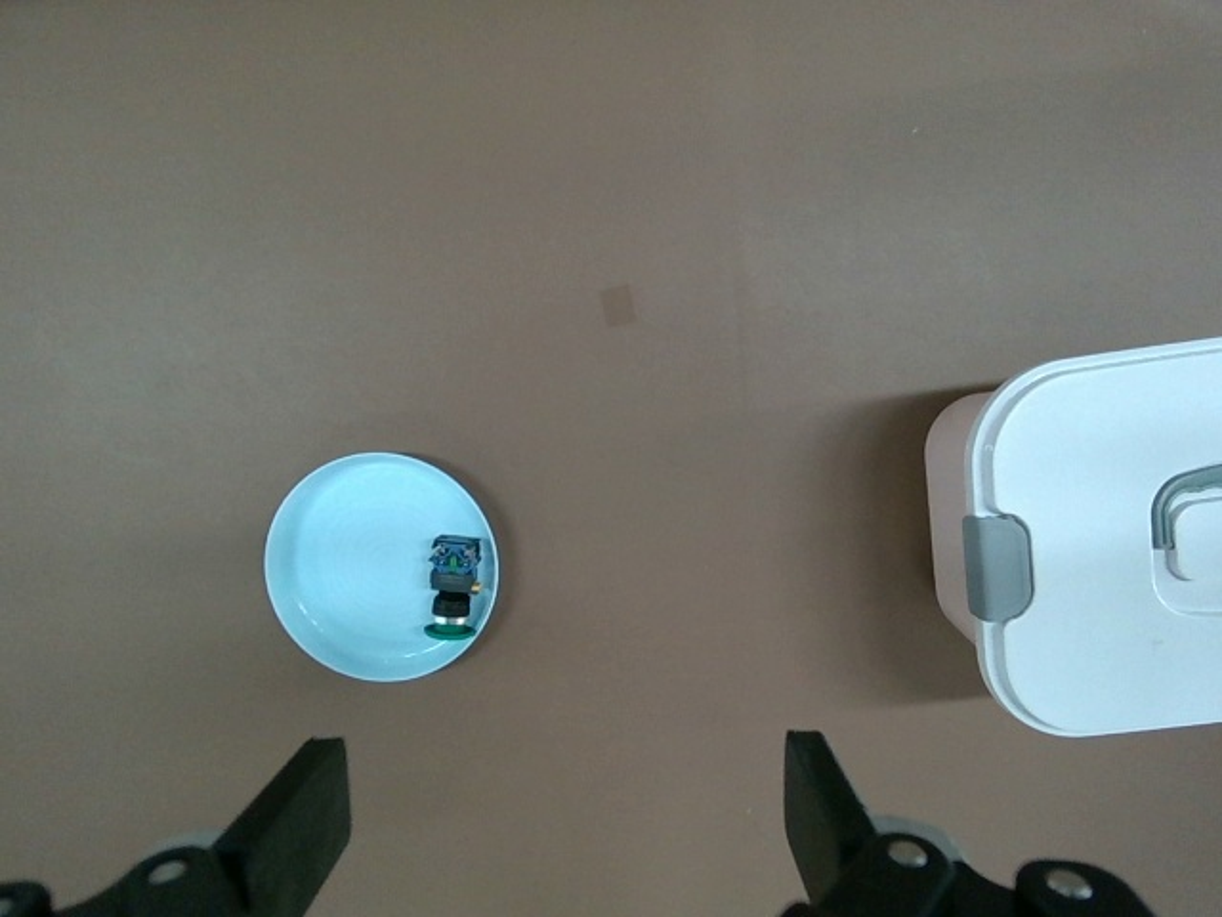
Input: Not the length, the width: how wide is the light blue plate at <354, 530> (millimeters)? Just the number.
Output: 182
